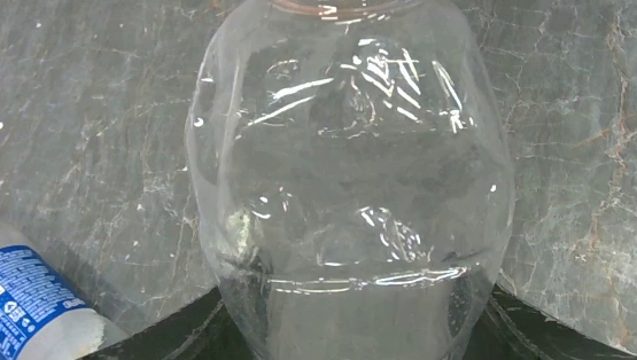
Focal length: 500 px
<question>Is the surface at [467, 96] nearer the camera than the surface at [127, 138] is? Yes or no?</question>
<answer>yes</answer>
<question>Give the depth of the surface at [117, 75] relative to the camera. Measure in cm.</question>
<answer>41.5 cm</answer>
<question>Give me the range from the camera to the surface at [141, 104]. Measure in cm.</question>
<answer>39.4 cm</answer>
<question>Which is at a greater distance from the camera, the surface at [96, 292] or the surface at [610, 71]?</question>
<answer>the surface at [96, 292]</answer>
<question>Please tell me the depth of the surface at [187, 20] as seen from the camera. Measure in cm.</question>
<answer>40.5 cm</answer>
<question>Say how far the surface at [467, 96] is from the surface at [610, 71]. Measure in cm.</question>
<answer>8.0 cm</answer>
